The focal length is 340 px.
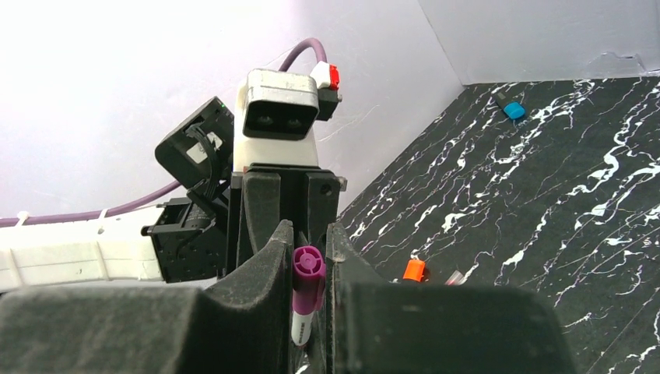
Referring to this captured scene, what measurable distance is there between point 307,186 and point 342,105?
55.6 centimetres

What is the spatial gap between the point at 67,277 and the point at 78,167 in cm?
35.8

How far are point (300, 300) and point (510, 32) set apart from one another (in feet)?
2.326

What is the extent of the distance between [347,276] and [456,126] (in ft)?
2.283

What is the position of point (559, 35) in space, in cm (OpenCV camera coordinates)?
(38.8, -26.2, 56.5)

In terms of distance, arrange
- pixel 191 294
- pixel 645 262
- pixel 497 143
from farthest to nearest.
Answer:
pixel 497 143 > pixel 645 262 > pixel 191 294

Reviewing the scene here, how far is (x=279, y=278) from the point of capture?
0.086 m

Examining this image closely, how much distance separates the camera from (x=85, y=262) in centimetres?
30.2

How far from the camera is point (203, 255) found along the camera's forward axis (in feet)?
0.982

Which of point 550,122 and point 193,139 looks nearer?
point 193,139

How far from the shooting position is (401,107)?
79.4 cm

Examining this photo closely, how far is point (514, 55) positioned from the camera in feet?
2.168

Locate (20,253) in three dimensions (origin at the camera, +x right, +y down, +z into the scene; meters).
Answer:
(-0.267, 0.054, 0.288)

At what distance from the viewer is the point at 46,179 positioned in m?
0.563

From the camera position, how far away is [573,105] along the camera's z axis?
54.7 cm

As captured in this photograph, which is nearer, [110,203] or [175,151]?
[175,151]

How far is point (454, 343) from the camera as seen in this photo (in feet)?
0.100
